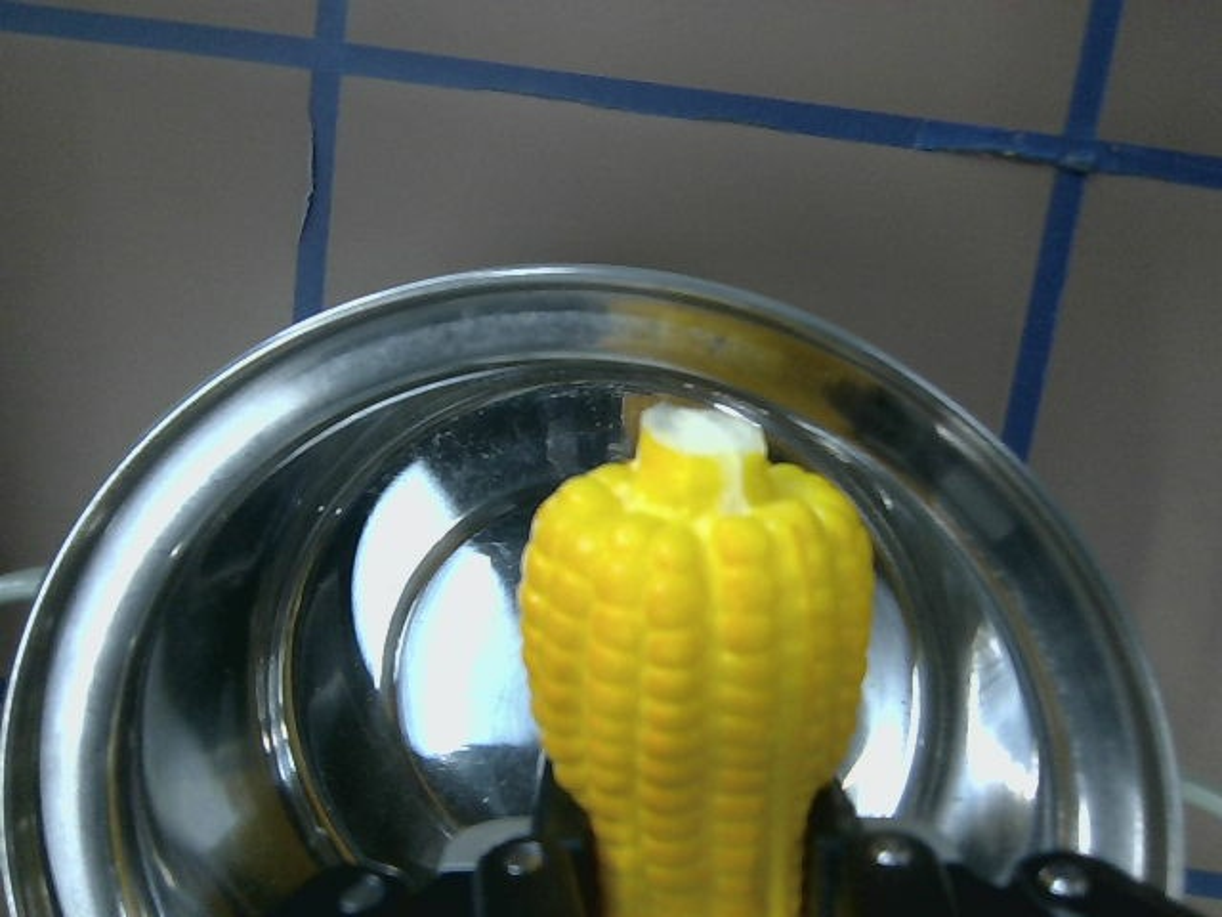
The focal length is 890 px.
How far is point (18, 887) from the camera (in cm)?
16.8
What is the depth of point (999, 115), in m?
0.279
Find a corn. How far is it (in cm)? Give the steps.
Position in the image: (697, 574)
Edge pixels: (526, 661), (863, 661)
Apparent size = 863 - 526 = 337 px
True size ≈ 4.6 cm
Depth = focal length · true size / apparent size = 890 · 4.6 / 337 = 12.1 cm
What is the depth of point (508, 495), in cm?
26.1
